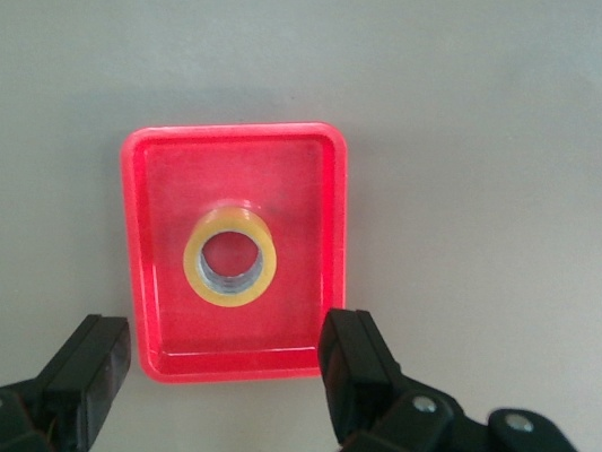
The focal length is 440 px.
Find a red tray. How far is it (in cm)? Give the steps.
Location: (279, 172)
Edges: (232, 126), (240, 379)
Apparent size = √((240 − 232)² + (379 − 126)²) = 253 px
Actual size ≈ 32.8 cm
Depth = focal length × actual size / apparent size = 440 × 32.8 / 253 = 57.0 cm
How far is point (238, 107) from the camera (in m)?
0.528
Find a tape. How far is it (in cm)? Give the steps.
Location: (221, 290)
Edges: (229, 207), (229, 306)
Apparent size = 306 − 207 = 99 px
Actual size ≈ 11.9 cm
Depth = focal length × actual size / apparent size = 440 × 11.9 / 99 = 52.9 cm
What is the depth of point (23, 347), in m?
0.582
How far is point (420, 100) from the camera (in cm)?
53.3
